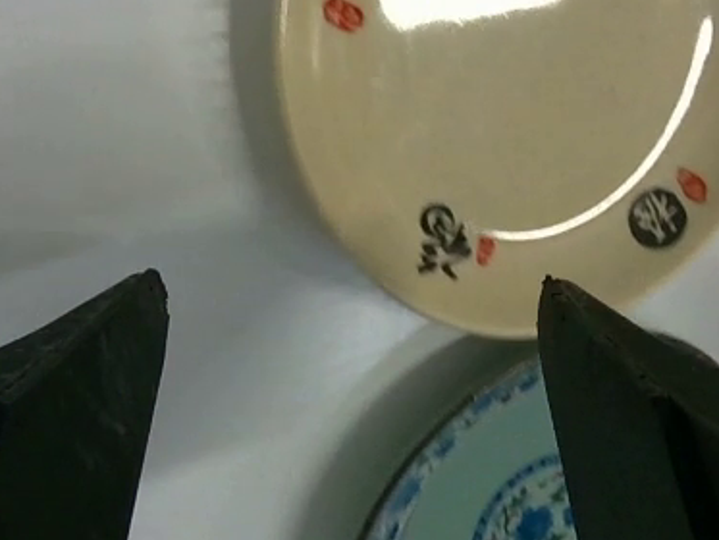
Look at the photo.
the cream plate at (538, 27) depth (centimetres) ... 18.6
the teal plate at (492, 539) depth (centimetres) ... 23.4
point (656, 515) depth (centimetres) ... 8.9
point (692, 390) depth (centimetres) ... 8.8
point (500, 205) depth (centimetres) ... 19.9
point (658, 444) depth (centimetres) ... 8.7
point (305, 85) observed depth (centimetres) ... 16.8
